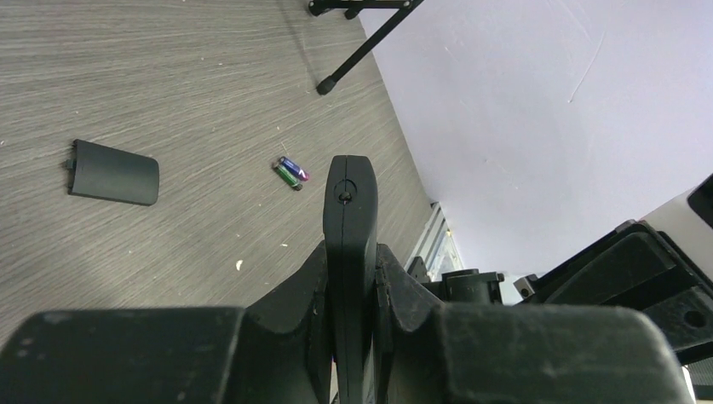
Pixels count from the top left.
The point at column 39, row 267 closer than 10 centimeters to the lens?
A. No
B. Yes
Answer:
A
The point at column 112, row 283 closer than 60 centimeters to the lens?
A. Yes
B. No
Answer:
A
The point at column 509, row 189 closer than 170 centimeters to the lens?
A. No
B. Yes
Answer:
B
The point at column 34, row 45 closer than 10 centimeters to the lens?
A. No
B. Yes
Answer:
A
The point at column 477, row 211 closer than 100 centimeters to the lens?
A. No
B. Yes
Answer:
B
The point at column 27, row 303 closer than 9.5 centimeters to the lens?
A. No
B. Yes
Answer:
A
